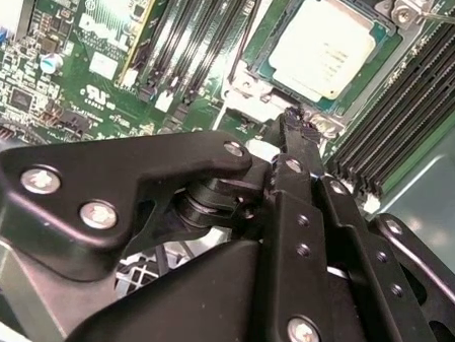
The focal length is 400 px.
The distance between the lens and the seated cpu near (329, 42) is 20 cm.
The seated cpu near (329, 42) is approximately 4 cm in width.
